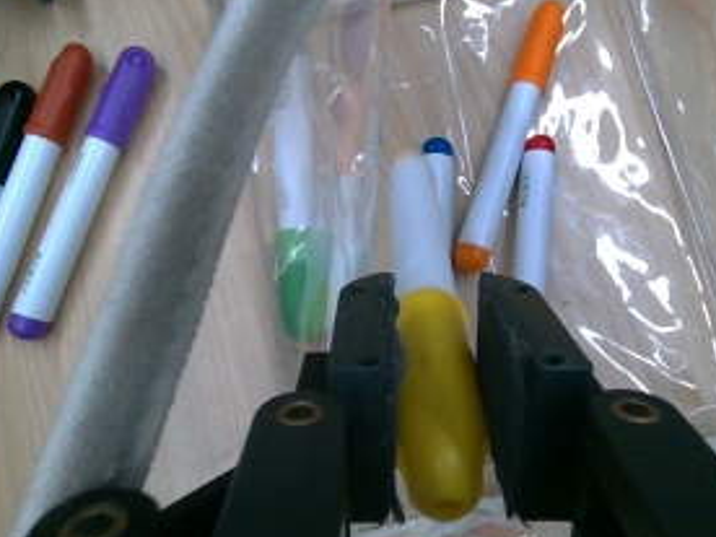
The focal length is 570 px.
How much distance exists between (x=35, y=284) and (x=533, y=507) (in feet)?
0.74

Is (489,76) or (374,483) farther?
(489,76)

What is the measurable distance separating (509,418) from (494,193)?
0.573ft

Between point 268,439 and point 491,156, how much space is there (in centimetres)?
20.8

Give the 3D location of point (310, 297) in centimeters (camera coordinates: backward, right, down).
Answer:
(-23.5, -1.9, 1.2)

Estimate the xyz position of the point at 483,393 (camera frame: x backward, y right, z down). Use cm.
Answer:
(-9.3, 2.1, 2.1)

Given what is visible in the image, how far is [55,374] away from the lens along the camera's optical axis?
24.5 centimetres

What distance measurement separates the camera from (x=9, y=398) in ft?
0.80

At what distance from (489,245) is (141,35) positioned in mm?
191

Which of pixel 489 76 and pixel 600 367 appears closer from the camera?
pixel 600 367

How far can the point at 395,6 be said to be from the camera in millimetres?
274

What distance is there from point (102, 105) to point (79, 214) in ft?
0.16

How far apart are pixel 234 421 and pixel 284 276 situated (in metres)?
0.07

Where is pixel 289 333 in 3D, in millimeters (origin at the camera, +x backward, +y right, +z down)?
(-238, -28, 27)

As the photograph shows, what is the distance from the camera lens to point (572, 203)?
0.26 metres

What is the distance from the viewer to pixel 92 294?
0.823ft

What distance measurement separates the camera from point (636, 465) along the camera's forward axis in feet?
0.19

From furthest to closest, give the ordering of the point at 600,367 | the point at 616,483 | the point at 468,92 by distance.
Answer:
the point at 468,92 → the point at 600,367 → the point at 616,483

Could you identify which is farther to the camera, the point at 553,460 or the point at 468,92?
the point at 468,92

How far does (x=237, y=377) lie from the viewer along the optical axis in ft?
0.80

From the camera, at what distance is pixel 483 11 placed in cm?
27.3

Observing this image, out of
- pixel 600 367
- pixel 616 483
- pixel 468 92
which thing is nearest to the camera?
pixel 616 483

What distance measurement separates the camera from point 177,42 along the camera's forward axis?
0.895 ft
